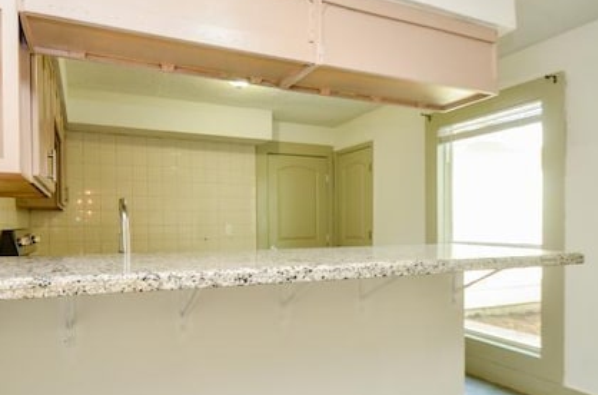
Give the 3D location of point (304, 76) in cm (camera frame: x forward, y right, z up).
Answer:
(149, 1, 48)

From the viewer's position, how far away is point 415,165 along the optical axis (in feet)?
11.4

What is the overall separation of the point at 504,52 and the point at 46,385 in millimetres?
3379

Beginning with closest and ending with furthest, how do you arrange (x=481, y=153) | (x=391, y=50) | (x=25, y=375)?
(x=25, y=375), (x=391, y=50), (x=481, y=153)

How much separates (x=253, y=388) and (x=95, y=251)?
7.92 ft

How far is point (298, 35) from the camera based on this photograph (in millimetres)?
1362

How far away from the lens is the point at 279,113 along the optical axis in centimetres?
385

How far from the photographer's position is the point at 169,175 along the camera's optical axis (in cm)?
345

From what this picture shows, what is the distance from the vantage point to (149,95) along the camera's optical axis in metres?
3.08

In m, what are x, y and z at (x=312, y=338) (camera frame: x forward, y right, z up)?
(1.54, 0.05, -0.61)

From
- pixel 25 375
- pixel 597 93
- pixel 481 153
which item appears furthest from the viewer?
pixel 481 153

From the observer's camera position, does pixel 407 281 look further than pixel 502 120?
No

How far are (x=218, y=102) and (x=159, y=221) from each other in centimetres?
127

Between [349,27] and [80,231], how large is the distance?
284 cm

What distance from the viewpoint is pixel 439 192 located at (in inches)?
128

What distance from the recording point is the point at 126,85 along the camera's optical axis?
2827 mm

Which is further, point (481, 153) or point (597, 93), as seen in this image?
point (481, 153)

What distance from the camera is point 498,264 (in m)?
1.27

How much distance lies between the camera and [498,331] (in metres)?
2.99

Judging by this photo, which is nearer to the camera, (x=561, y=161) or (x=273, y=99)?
(x=561, y=161)

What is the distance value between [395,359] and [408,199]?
6.58 ft

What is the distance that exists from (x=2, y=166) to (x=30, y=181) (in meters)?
0.21

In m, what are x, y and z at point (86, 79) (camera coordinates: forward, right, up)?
(2.67, -1.68, 0.92)
